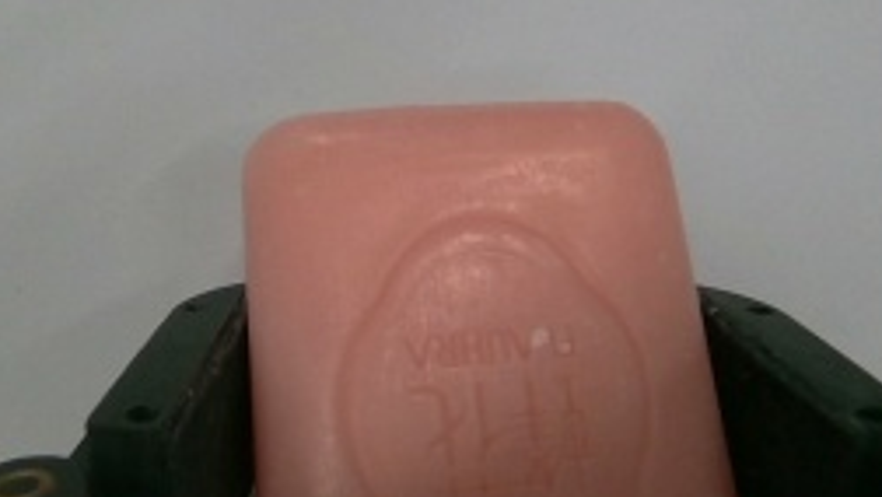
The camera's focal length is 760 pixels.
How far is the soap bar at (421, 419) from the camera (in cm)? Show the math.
Real size ≈ 4.9 cm
Edge pixels: (257, 428), (715, 403)
Size in pixels = √((715 - 257)² + (428 - 403)²) = 459 px
Depth = focal length · real size / size in pixels = 760 · 4.9 / 459 = 8.1 cm
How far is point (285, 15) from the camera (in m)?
0.123
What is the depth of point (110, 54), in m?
0.120
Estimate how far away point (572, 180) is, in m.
0.083
